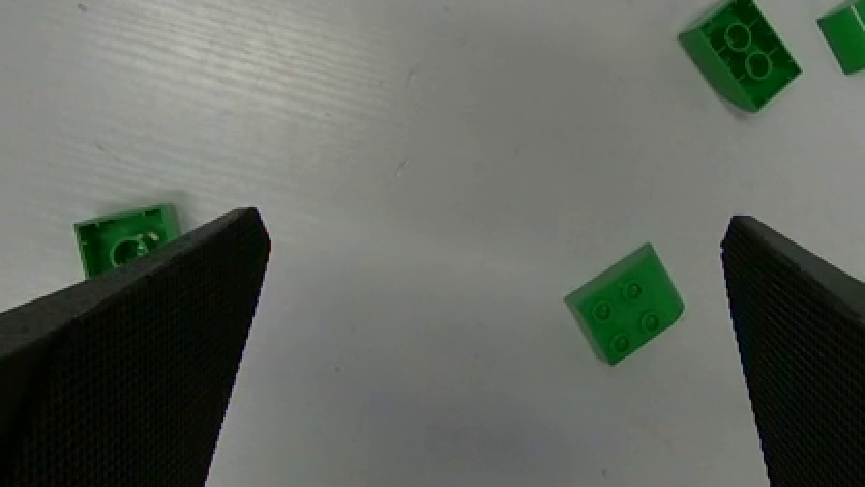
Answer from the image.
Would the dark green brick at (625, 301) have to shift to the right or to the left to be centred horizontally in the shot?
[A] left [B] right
A
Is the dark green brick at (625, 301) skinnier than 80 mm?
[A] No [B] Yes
B
